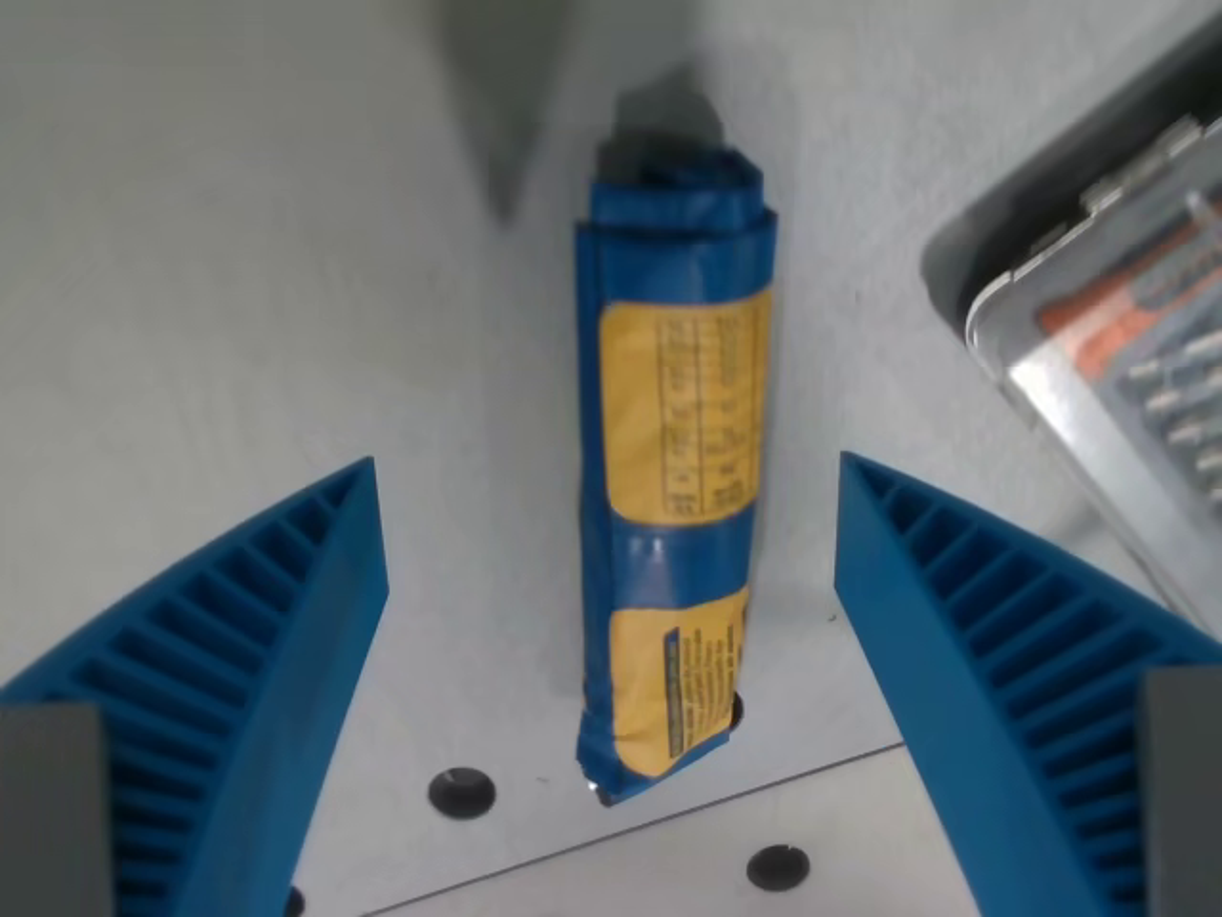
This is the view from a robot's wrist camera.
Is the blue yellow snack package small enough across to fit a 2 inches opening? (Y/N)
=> Y.
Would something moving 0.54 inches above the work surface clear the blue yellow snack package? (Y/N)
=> N.
